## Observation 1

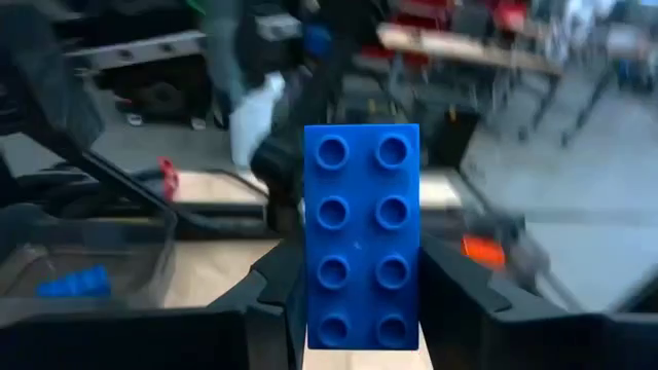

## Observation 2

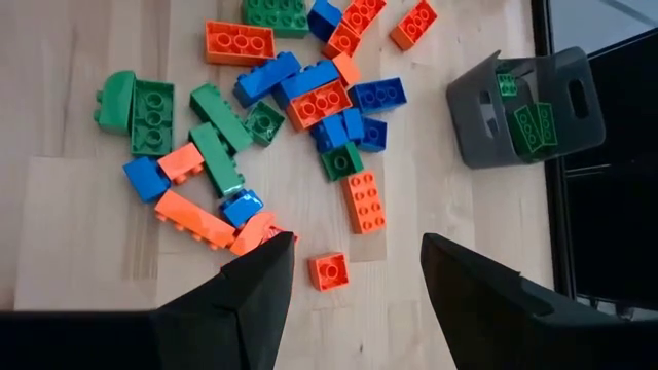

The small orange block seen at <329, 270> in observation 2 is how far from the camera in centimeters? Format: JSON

{"answer_cm": 33.7}

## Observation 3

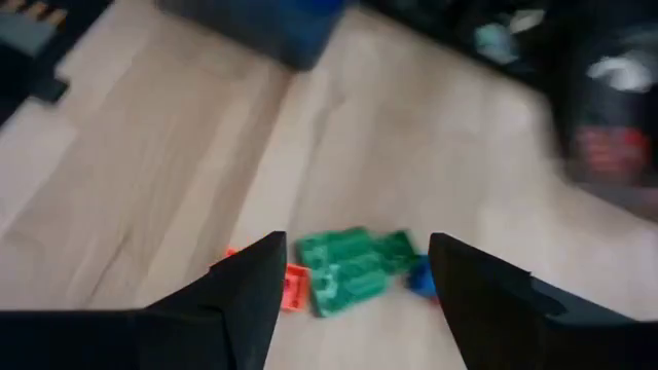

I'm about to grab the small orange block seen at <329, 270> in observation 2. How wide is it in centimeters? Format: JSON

{"answer_cm": 3.9}

